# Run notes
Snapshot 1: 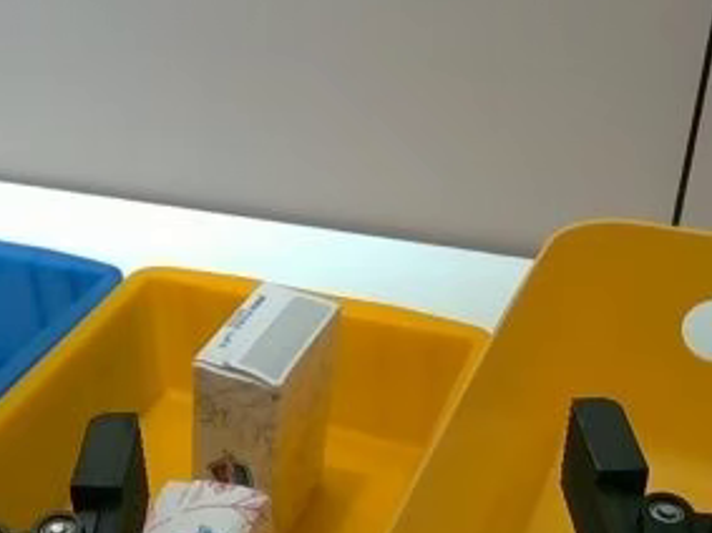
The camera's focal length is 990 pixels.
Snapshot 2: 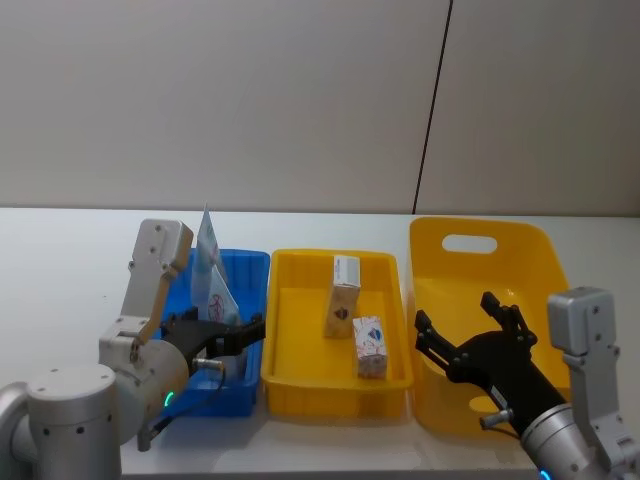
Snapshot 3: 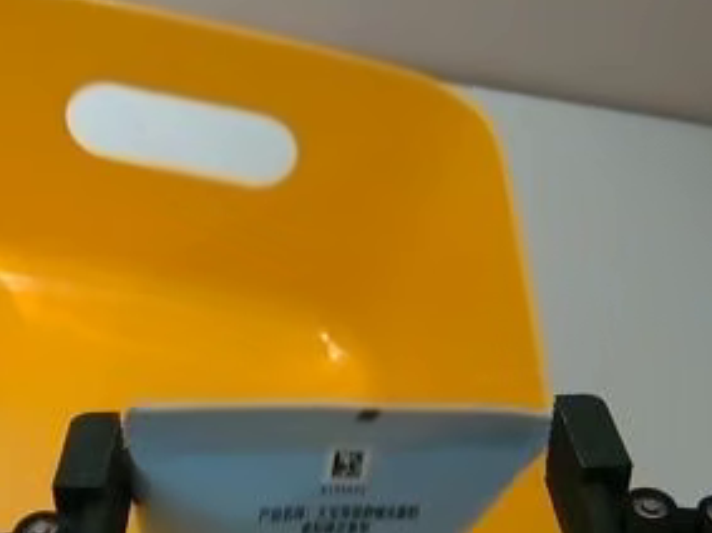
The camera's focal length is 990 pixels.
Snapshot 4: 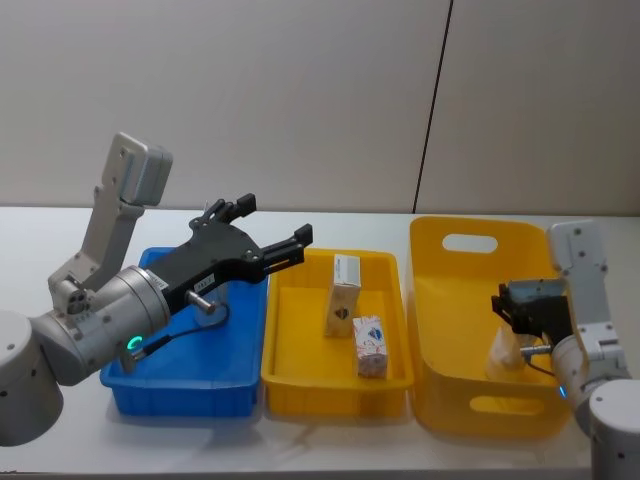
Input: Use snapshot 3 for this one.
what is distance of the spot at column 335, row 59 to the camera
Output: Around 32.3 cm
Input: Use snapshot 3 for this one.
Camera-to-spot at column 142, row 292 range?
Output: Around 38.6 cm
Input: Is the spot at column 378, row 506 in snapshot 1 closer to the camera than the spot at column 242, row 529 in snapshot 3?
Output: No
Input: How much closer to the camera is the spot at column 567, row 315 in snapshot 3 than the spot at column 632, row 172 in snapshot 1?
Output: 13.4 cm
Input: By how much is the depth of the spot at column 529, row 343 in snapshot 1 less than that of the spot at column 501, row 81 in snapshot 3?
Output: 14.7 cm
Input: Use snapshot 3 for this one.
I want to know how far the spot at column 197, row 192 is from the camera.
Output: Around 36.3 cm
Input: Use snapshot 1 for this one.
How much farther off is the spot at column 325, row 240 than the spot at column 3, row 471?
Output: Around 26.3 cm
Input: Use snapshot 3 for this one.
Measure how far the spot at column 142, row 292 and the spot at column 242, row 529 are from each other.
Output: Around 23.5 cm
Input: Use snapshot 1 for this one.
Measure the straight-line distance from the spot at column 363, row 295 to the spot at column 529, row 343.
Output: Around 20.3 cm
